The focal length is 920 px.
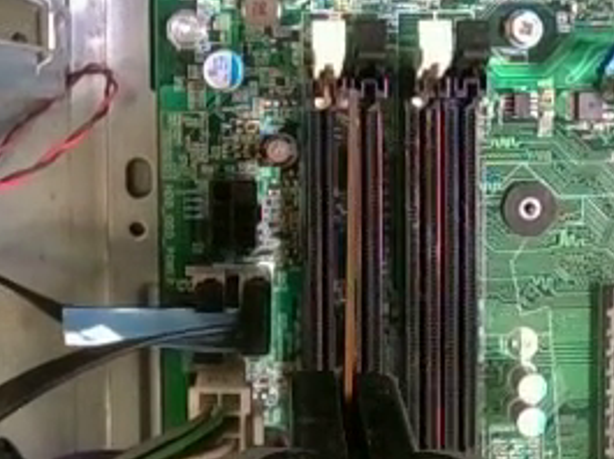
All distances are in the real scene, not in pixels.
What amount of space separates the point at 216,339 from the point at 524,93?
3.28 inches

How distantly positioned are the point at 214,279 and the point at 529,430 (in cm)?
7.6

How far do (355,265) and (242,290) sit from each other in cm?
2.4

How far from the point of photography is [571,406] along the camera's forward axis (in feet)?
0.686

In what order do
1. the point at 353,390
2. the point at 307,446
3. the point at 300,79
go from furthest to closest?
1. the point at 300,79
2. the point at 353,390
3. the point at 307,446

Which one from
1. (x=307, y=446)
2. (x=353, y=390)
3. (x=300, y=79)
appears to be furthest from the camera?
(x=300, y=79)

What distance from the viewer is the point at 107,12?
0.648 ft

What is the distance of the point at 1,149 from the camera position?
0.200 metres

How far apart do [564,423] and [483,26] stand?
91mm

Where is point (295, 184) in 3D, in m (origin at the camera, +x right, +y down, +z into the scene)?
(-0.003, -0.010, 0.194)

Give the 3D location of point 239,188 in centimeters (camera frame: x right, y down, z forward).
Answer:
(-1.3, -0.8, 18.3)

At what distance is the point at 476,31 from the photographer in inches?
6.91

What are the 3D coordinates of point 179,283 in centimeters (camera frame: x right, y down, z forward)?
(-2.7, 1.1, 19.7)

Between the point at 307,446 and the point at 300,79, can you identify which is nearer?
the point at 307,446

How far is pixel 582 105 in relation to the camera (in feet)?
0.646

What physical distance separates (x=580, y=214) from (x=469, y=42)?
51mm

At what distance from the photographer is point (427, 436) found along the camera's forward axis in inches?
7.84

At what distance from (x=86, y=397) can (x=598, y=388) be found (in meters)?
0.113

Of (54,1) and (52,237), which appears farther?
(52,237)

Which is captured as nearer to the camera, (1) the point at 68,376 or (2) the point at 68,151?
(1) the point at 68,376

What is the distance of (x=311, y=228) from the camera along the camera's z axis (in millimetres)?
191

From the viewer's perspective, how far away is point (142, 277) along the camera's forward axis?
206 millimetres

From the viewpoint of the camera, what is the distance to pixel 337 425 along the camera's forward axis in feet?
0.473
